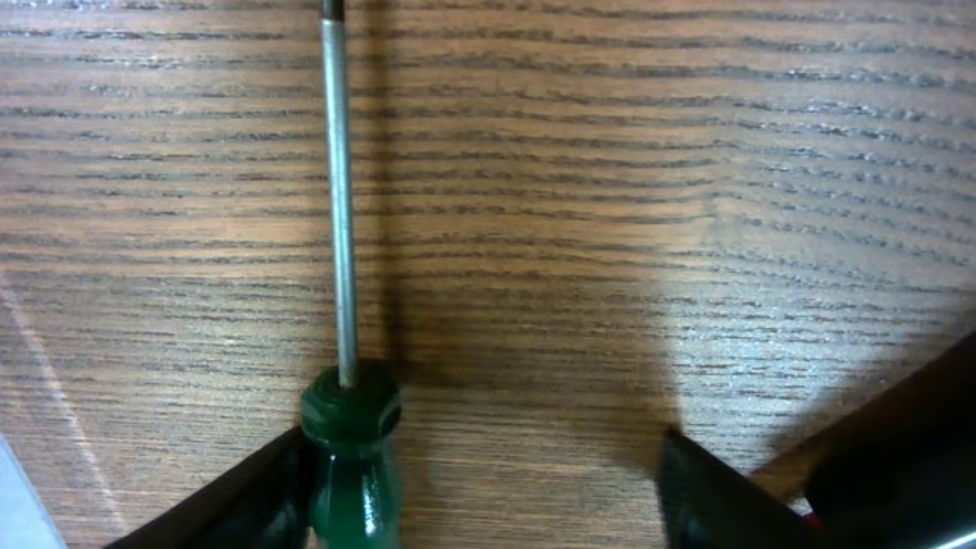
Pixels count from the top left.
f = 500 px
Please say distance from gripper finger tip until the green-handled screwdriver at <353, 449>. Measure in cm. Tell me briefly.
Right now, the green-handled screwdriver at <353, 449> is 2.5 cm from the gripper tips.

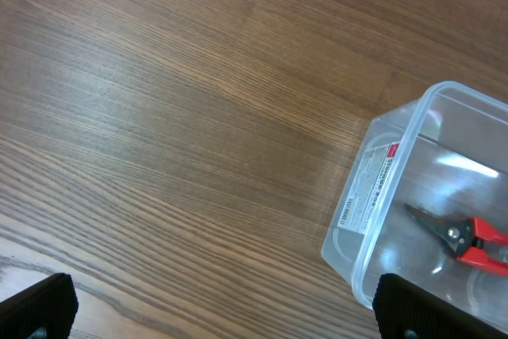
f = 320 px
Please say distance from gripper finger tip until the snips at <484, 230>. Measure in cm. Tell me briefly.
Right now, the snips at <484, 230> is 35.1 cm from the gripper tips.

